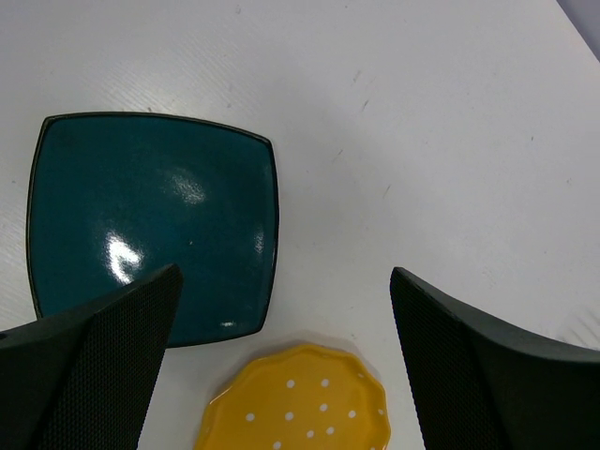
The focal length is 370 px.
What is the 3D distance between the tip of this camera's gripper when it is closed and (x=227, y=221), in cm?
17.4

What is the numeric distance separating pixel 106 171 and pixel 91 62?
88mm

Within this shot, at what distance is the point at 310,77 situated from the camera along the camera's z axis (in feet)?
1.115

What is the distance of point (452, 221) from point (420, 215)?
0.138 feet

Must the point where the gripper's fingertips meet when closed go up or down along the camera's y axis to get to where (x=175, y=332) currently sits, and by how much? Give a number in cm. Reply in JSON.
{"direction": "down", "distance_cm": 7.0}

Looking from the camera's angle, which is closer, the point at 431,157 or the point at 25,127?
the point at 25,127

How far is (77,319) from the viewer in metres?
0.089

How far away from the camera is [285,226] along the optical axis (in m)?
0.343

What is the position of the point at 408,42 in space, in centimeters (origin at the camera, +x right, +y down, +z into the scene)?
(11.1, -18.7, 36.8)

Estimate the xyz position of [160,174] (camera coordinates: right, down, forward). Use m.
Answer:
(-0.110, -0.042, 0.292)

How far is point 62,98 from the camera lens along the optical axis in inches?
11.08

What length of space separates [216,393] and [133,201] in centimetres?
18.8

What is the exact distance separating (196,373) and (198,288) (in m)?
0.083

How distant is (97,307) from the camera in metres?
0.099

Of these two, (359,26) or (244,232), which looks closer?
(244,232)

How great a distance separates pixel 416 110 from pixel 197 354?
0.321m

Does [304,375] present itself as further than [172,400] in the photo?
Yes

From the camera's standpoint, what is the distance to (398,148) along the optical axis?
0.373 meters

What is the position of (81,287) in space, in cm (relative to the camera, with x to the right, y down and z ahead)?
(-16.8, 4.6, 28.1)

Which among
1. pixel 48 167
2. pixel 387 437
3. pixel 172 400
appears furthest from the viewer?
pixel 387 437

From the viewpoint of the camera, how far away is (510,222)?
425mm

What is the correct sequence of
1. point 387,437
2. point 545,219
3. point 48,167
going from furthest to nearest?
point 545,219, point 387,437, point 48,167

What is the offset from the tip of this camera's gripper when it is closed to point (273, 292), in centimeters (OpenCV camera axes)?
(-1.8, 4.4, 19.5)

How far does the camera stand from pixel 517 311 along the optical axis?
0.439 meters

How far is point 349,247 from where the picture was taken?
1.197 feet

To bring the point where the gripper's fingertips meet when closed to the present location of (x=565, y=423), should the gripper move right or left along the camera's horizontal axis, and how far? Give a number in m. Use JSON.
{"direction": "right", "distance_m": 0.046}

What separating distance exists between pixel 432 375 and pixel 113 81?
0.309 metres
